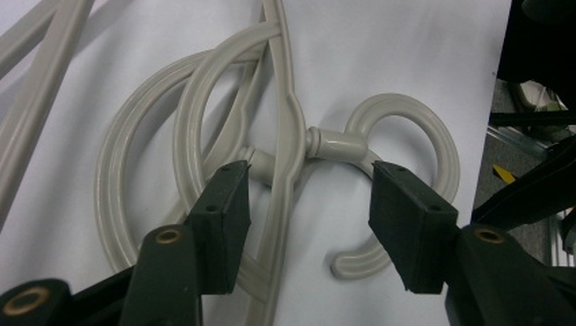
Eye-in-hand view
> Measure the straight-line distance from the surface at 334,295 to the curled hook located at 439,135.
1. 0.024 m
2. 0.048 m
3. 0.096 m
3
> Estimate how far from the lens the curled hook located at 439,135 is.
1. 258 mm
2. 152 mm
2
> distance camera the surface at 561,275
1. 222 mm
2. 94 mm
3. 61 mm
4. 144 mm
3
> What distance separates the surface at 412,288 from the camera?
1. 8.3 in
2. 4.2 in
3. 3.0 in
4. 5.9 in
3
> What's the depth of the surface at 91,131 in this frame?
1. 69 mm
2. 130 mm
2
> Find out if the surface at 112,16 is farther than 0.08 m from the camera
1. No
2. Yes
2
